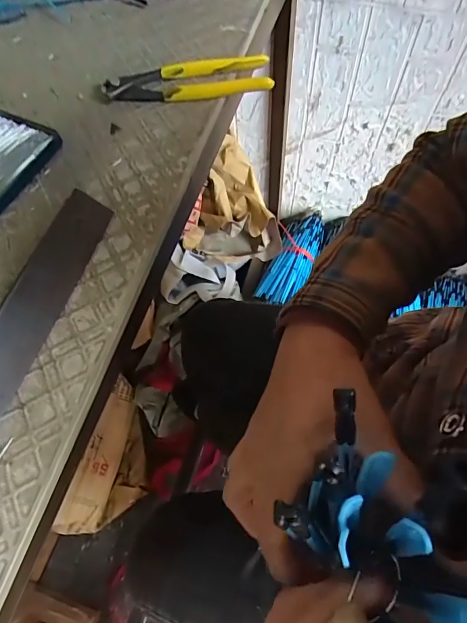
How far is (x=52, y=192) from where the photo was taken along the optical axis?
14.08 inches

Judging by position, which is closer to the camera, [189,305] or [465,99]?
[465,99]

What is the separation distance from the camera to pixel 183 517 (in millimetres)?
494

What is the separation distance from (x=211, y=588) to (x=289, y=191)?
0.871m

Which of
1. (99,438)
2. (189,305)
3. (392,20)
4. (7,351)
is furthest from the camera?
(189,305)

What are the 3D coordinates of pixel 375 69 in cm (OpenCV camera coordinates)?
(24.7, -42.2, 70.8)

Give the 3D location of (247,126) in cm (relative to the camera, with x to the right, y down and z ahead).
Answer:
(3.1, -41.0, 90.0)

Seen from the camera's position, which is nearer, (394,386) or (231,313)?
(394,386)

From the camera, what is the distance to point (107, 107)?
40.1 centimetres

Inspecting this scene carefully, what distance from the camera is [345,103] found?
78.7cm

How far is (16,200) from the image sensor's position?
1.167ft

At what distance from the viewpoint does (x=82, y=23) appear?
0.468 m

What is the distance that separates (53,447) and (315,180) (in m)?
0.888

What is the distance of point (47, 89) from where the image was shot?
1.367 ft

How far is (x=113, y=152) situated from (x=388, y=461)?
34.0 cm

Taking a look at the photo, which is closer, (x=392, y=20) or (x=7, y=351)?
(x=7, y=351)

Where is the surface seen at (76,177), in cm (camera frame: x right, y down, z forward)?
(-14.2, -12.0, 36.5)

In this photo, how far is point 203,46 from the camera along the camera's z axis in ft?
1.448

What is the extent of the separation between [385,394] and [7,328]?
0.331 m

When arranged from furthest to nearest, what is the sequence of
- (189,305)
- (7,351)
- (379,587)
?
(189,305)
(7,351)
(379,587)

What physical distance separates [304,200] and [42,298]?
2.856ft

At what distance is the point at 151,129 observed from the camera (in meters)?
0.387

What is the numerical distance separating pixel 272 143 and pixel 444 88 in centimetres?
36.5
